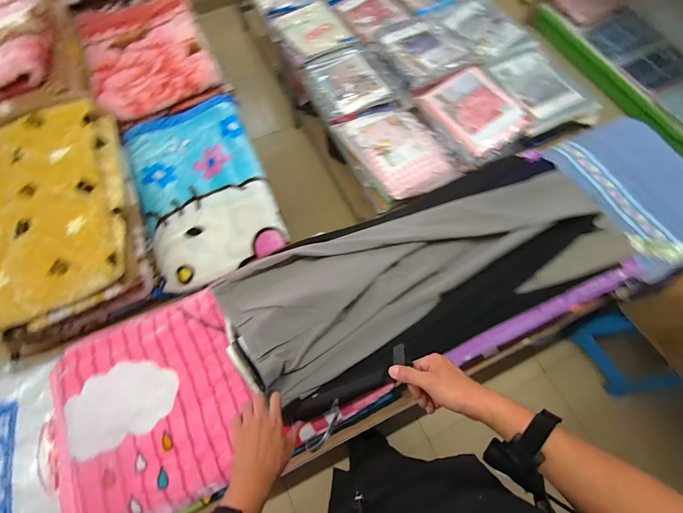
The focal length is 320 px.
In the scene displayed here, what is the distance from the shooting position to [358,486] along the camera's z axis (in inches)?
27.55

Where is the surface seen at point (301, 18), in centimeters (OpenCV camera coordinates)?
(-16.9, -100.4, 136.2)

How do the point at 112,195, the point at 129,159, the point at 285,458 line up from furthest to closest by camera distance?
the point at 129,159 > the point at 112,195 > the point at 285,458

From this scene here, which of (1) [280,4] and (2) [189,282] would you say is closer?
(2) [189,282]

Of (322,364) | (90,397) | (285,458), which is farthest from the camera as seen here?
(90,397)

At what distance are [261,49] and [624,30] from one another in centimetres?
201.6

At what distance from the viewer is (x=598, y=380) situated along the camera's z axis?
1320 millimetres

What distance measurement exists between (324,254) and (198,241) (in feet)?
1.58

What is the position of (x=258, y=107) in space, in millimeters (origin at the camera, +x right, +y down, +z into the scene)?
(-493, -886, 1922)

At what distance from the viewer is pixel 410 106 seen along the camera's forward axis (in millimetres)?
1250

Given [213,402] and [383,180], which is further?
[383,180]

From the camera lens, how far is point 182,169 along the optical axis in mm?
1170

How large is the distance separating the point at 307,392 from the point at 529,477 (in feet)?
1.49

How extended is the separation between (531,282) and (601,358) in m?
0.80

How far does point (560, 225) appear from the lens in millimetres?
807

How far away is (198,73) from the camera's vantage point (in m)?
1.20

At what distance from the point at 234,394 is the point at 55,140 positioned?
937mm

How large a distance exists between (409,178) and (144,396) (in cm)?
102.7

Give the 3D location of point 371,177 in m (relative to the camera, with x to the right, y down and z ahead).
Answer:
(0.109, -0.288, 1.167)

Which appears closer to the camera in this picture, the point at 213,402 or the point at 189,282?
the point at 213,402

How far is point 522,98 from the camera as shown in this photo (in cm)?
116.6

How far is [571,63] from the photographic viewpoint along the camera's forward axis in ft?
6.07

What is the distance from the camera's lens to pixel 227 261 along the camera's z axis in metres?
1.05
